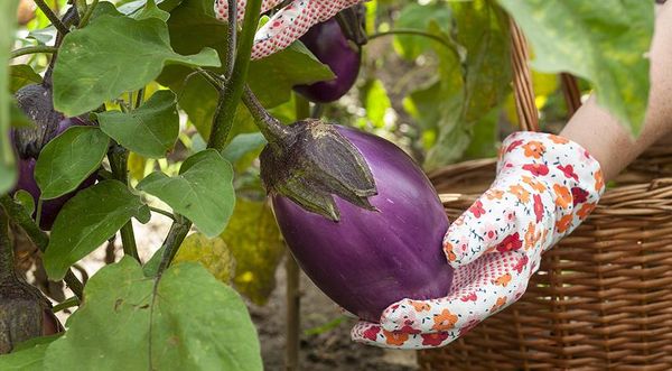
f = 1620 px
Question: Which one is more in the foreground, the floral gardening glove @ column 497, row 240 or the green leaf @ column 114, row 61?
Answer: The green leaf

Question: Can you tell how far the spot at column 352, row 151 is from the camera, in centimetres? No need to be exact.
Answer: 111 cm

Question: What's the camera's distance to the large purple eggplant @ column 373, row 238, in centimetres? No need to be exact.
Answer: 112 cm

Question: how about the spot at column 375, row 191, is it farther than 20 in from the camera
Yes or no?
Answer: Yes

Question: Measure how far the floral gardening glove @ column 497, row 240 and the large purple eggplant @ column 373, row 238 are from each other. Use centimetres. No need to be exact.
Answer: 13 cm

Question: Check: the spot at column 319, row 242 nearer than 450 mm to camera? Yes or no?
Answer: No

